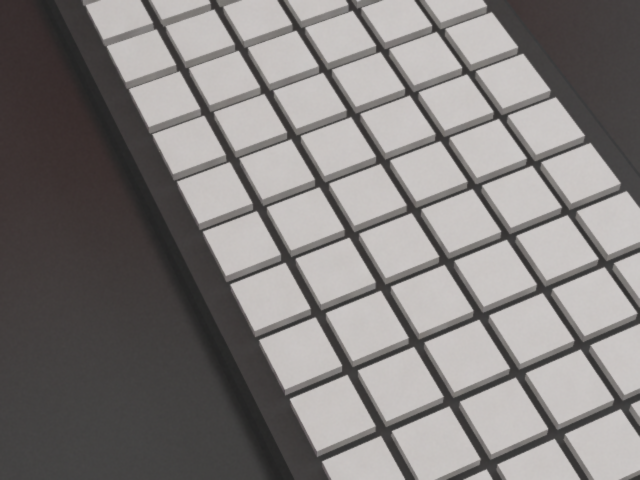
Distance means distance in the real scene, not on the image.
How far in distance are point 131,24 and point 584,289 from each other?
0.16 m

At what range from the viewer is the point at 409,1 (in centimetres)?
42.3

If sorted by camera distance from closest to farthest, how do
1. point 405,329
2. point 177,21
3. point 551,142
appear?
point 405,329 < point 551,142 < point 177,21

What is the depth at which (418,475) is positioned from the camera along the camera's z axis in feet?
1.09

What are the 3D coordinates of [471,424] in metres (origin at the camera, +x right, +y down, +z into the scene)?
(0.038, 0.046, 0.341)

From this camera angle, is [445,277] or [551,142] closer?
[445,277]

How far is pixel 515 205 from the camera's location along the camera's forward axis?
378mm

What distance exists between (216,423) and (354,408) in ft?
0.13

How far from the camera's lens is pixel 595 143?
0.39 metres

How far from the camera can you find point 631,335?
13.92 inches

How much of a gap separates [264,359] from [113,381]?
43 millimetres

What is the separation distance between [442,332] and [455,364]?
1.2 centimetres

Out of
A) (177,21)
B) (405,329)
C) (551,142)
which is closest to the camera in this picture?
(405,329)

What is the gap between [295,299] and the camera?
361 millimetres

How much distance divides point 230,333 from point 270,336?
0.037 feet

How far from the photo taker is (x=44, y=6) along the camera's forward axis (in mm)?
442

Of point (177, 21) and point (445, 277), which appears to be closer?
point (445, 277)

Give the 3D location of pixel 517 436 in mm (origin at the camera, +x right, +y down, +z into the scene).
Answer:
(48, 48, 337)

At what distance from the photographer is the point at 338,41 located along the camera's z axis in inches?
16.29

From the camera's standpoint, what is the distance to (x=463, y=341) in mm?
353

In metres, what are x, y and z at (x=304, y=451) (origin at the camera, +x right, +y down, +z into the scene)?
(-0.004, 0.052, 0.339)

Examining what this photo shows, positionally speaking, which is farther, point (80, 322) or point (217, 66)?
point (217, 66)

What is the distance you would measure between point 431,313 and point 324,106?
0.08 m
